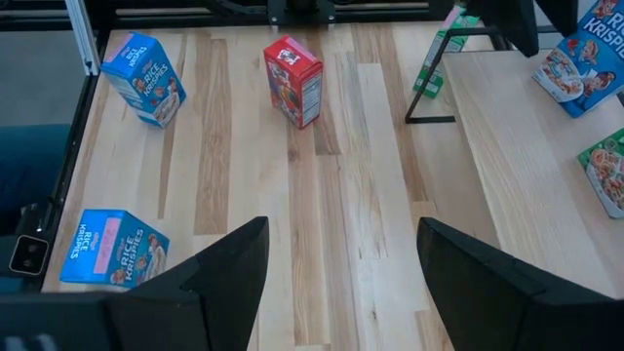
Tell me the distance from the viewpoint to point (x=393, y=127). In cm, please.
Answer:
~52.3 centimetres
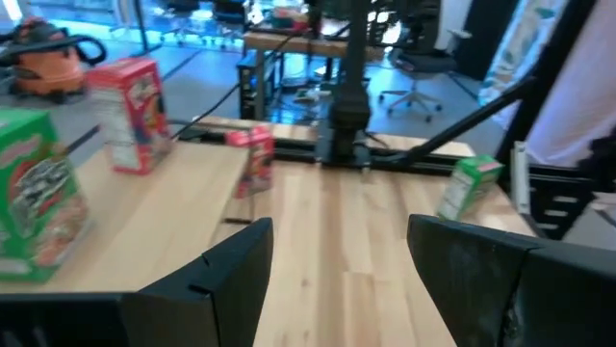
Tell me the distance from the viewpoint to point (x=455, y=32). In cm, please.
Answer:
~341.2 centimetres
